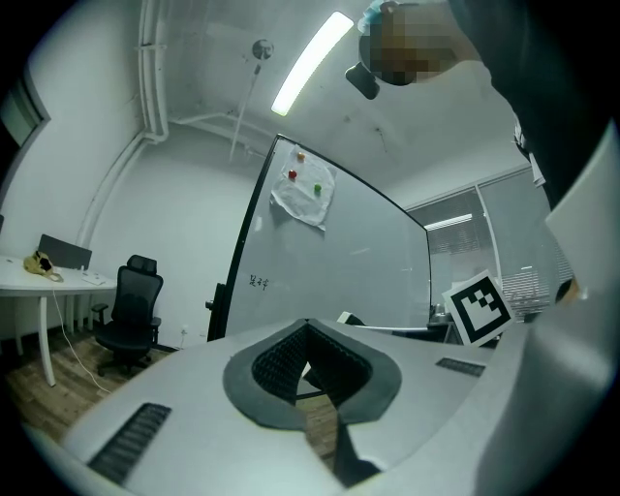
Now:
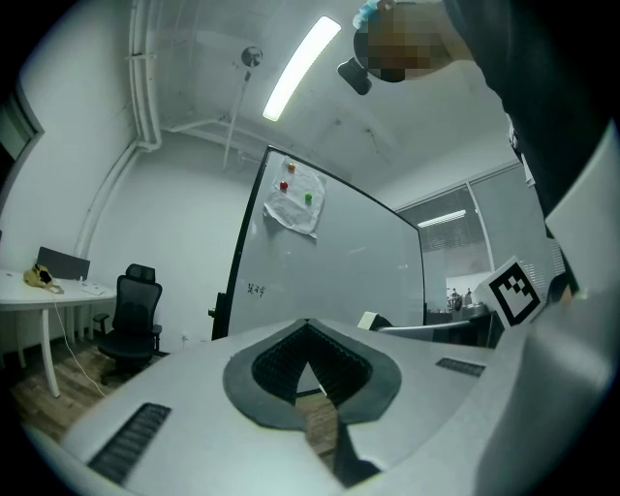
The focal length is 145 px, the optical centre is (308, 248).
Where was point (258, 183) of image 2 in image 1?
[264, 173]
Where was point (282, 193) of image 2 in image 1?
[290, 182]
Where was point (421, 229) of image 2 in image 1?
[429, 231]
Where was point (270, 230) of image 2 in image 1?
[277, 219]
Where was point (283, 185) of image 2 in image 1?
[291, 174]
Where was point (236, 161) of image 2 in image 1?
[243, 155]
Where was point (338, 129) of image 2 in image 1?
[347, 126]
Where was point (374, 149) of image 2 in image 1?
[382, 149]
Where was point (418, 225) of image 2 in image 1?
[426, 227]
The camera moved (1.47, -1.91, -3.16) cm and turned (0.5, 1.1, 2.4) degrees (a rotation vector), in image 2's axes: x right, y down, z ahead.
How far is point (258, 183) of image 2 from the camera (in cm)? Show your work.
Match in image 1: (264, 173)
Lens distortion: too large to triangulate
Estimated depth ≈ 46.1 cm
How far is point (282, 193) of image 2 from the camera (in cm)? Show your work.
Match in image 1: (290, 182)
Lens distortion: small
Corrected for the turn = (290, 182) rotated by (-0.5, -1.1, -2.4) degrees = (285, 184)
Shift in y = 184 − 193 = -9 px, too small to triangulate
Estimated depth ≈ 49.6 cm
